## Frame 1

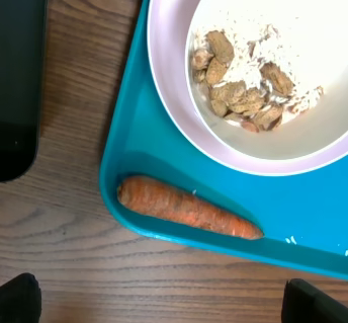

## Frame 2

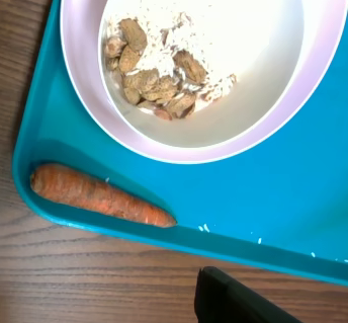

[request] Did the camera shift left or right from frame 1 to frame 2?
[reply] right
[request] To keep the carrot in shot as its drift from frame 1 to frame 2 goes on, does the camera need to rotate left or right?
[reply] left
